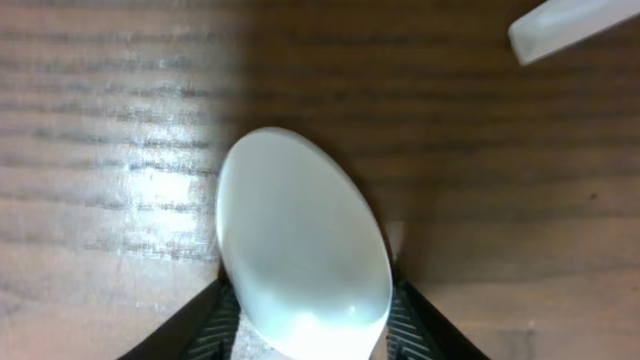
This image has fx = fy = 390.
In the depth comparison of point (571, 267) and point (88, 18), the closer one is point (88, 18).
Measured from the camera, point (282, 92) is 7.4 cm away.
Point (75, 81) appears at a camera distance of 7.3 cm.
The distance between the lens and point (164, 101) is 7.5 cm.
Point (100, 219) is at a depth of 8.7 cm.
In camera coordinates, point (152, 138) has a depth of 7.8 cm.
